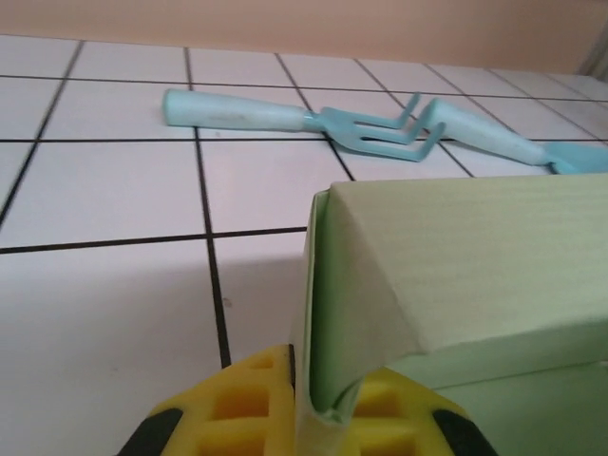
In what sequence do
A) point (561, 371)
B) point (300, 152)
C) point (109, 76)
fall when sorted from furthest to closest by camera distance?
point (109, 76), point (300, 152), point (561, 371)

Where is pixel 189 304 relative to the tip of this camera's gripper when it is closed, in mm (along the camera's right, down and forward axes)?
(-51, -2, 71)

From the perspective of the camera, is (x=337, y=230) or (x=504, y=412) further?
(x=504, y=412)

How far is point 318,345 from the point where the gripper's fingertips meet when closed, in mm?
19

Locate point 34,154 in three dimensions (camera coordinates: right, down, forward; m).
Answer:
(-0.164, -0.046, 0.228)

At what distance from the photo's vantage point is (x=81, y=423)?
124mm

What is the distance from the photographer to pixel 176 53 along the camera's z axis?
387mm

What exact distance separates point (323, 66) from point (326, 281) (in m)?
0.393

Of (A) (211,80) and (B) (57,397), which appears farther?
(A) (211,80)

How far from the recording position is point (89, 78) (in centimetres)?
31.6

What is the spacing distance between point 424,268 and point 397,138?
26.9cm

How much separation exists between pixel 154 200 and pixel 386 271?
0.182m

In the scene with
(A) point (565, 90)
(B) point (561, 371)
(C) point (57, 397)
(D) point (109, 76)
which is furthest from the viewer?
(A) point (565, 90)

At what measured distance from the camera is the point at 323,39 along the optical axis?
46.3 centimetres

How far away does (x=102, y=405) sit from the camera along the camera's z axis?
0.129m

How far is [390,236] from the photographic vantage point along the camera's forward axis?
0.067m

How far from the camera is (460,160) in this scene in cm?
30.2

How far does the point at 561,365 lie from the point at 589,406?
0.055 ft

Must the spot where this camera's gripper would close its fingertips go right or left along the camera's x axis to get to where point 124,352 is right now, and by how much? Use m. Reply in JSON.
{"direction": "left", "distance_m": 0.070}

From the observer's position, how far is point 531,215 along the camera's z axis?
73mm

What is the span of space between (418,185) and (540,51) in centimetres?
63.6

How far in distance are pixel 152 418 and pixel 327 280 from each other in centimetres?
4.1

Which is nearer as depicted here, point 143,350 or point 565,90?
point 143,350

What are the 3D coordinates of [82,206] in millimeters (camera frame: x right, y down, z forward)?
(-118, -13, 200)

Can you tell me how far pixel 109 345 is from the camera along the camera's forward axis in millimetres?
145

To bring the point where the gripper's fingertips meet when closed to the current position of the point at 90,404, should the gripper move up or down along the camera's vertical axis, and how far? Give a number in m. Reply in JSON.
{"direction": "down", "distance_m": 0.026}

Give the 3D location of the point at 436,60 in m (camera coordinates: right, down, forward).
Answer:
(0.187, -0.236, 0.518)
